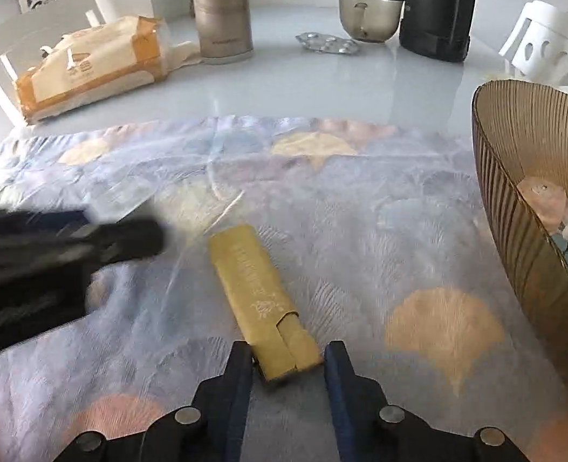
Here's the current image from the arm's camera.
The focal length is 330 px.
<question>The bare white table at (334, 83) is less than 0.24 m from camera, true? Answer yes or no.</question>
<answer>no</answer>
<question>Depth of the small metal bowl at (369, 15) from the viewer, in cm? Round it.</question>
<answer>40 cm</answer>
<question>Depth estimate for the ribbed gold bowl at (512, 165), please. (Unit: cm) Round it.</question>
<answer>17 cm</answer>
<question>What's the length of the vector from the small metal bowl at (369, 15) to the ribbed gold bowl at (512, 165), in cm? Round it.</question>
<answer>37 cm</answer>
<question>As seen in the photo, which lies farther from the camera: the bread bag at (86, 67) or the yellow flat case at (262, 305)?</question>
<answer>the bread bag</answer>
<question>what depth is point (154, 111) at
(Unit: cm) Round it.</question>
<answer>29 cm</answer>
